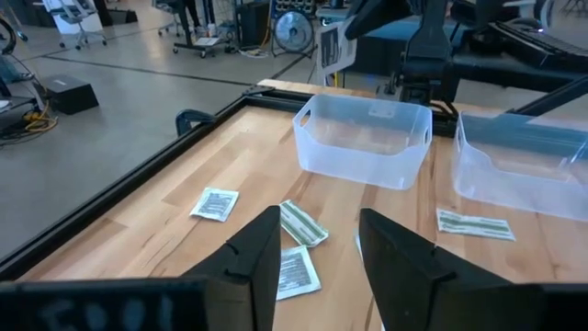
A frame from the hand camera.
Prompt: With col = 1 - int(2 * x / width), which index would the green strip at pixel (457, 223) get, column 1 or column 0?
Response: Column 0

Prompt: Someone faces the lens and wants the green strip at pixel (457, 223). Starting from the green-and-white strip at pixel (309, 233), which way should they reach, their left or right?
Response: Left

